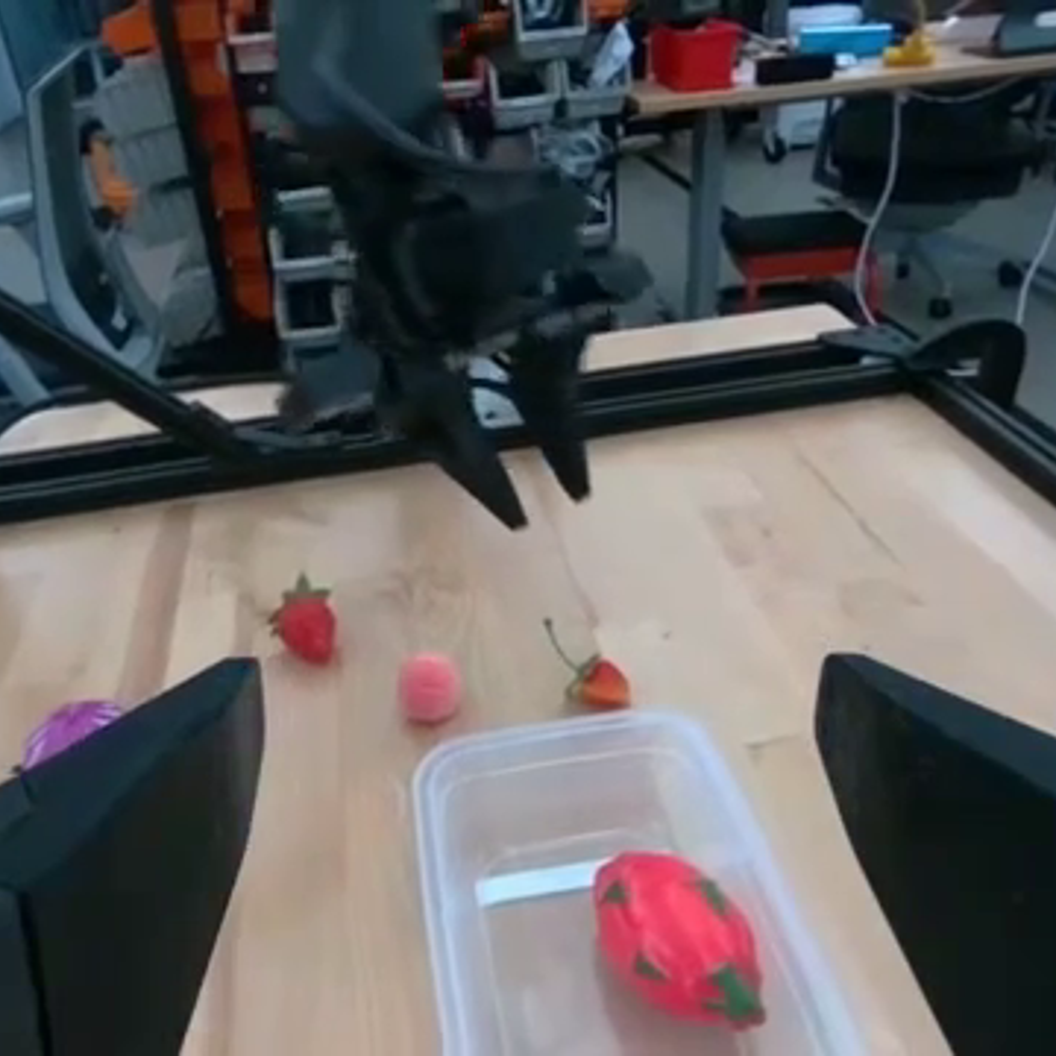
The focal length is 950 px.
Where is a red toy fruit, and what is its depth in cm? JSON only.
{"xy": [673, 925], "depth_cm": 31.7}
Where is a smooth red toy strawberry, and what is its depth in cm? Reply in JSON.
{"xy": [303, 620], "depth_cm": 50.9}
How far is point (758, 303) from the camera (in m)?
2.682
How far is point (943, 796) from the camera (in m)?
0.082
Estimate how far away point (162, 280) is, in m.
2.620
